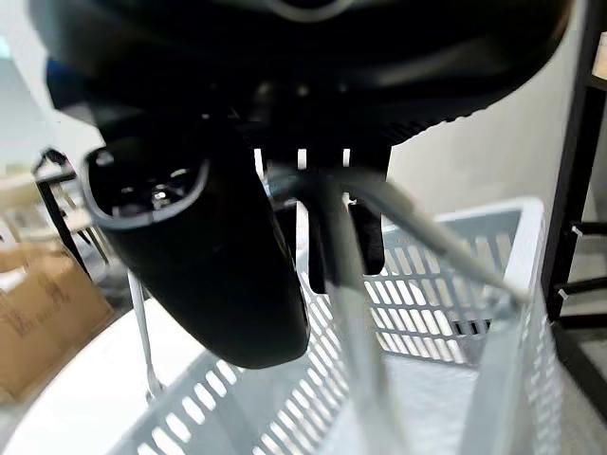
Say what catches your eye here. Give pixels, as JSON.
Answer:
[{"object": "wire handle", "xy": [353, 285]}]

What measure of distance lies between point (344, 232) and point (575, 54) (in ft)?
2.373

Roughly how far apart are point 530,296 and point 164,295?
196 millimetres

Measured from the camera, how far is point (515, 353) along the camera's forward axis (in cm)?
14.6

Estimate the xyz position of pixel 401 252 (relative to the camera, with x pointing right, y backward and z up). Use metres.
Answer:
(0.101, -0.289, -0.016)

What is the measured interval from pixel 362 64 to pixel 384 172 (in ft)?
0.146

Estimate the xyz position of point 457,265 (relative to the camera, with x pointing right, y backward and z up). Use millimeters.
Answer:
(70, -129, -13)

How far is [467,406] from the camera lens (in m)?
0.264

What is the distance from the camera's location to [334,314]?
0.314 feet

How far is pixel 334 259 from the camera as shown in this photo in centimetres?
8.7

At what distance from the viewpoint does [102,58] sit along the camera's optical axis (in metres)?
0.045

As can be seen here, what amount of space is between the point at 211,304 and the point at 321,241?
0.128 feet

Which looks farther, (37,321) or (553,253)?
(37,321)

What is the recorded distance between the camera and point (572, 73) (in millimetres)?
527

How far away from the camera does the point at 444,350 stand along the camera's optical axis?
30.6cm

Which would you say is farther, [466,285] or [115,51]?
[466,285]

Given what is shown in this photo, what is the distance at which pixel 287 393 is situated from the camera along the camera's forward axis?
0.306 metres

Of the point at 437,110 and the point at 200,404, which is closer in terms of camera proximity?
the point at 437,110
